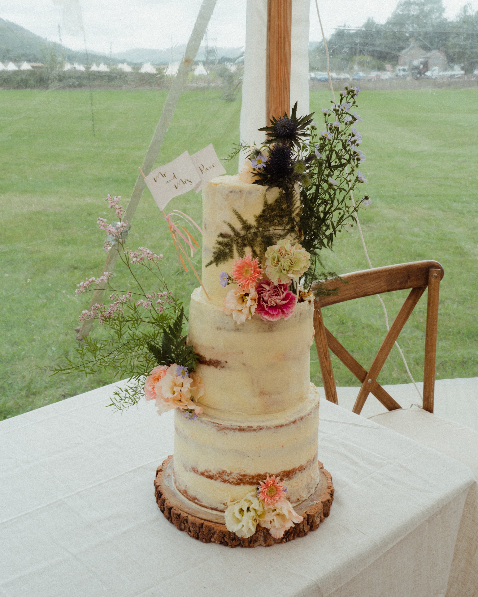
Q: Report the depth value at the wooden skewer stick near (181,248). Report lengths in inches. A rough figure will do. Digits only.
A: 48
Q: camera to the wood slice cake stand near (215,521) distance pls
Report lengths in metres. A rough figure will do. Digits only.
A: 1.24
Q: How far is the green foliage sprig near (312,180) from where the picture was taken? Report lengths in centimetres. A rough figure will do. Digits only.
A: 121
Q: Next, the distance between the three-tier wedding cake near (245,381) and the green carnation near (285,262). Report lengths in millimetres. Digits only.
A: 190
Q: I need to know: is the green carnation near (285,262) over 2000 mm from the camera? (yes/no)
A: No
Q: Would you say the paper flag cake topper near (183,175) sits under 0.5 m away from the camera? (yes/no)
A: No
